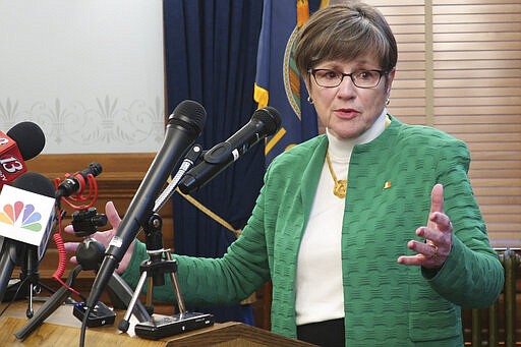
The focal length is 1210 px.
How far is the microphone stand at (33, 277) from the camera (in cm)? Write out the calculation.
Edge pixels: (25, 244), (30, 318)
True size across the line of sight ≈ 10.8 cm
Apparent size = sqrt((30 - 25)^2 + (318 - 244)^2) = 74 px
Distance from the camera = focal length * true size / apparent size = 1210 * 10.8 / 74 = 176.6 cm
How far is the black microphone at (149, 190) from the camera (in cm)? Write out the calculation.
Edge pixels: (203, 107), (86, 302)
True size across the line of sight ≈ 30.1 cm
Apparent size = sqrt((203 - 86)^2 + (302 - 107)^2) = 227 px
Distance from the camera = focal length * true size / apparent size = 1210 * 30.1 / 227 = 160.4 cm
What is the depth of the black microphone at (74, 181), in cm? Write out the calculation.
Edge pixels: (55, 193), (102, 168)
True size across the line of sight ≈ 7.9 cm
Apparent size = sqrt((102 - 55)^2 + (193 - 168)^2) = 53 px
Distance from the camera = focal length * true size / apparent size = 1210 * 7.9 / 53 = 180.4 cm
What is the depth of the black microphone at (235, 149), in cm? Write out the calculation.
Edge pixels: (178, 186), (278, 113)
True size across the line of sight ≈ 17.5 cm
Apparent size = sqrt((278 - 178)^2 + (186 - 113)^2) = 124 px
Distance from the camera = focal length * true size / apparent size = 1210 * 17.5 / 124 = 170.8 cm
